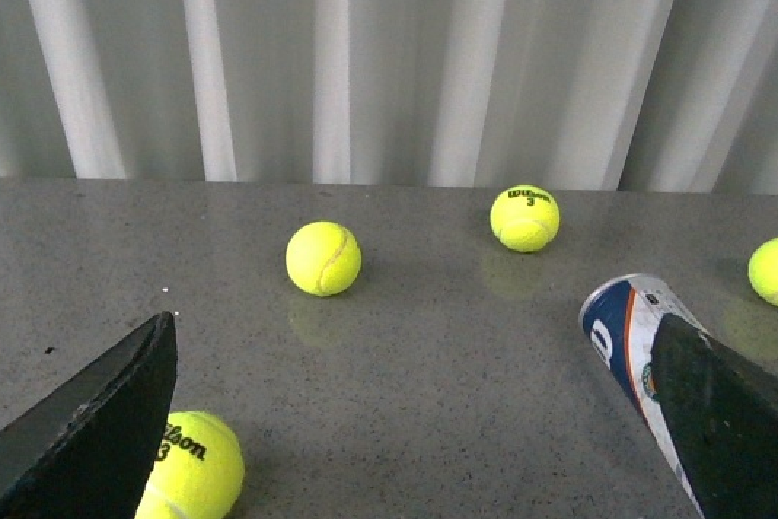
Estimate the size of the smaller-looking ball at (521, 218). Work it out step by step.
Actual size ≈ 6.8 cm
Edges: (490, 218), (560, 218)
Apparent size = 560 − 490 = 70 px
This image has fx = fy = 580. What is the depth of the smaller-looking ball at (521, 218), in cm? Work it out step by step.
Depth = focal length × actual size ÷ apparent size = 580 × 6.8 ÷ 70 = 56.3 cm
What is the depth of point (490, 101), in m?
0.66
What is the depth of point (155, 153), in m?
0.71
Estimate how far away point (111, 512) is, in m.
0.08
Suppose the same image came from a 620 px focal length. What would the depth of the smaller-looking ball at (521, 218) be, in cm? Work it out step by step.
Depth = focal length × actual size ÷ apparent size = 620 × 6.8 ÷ 70 = 60.2 cm
